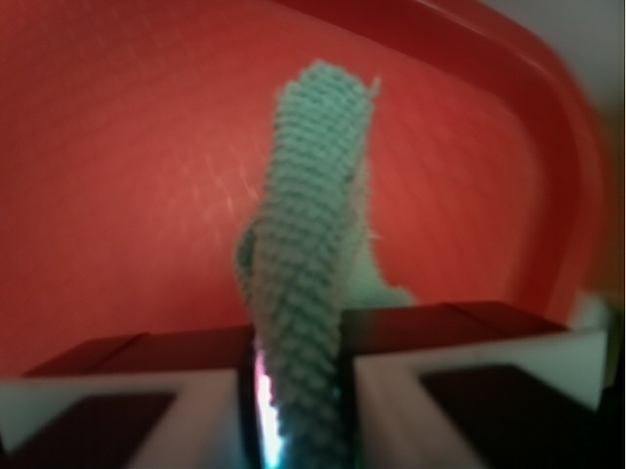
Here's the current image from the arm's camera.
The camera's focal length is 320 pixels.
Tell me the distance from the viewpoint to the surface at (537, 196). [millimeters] Roughly 116 millimeters from the viewpoint.
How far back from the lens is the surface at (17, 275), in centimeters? The surface at (17, 275) sits about 9.6 centimeters away.
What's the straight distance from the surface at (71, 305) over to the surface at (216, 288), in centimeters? I'd say 4.6 centimeters.
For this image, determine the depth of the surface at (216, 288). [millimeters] It's roughly 104 millimeters from the lens.
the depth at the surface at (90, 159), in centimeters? Looks like 9.8 centimeters.
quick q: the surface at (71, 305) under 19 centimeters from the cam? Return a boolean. true
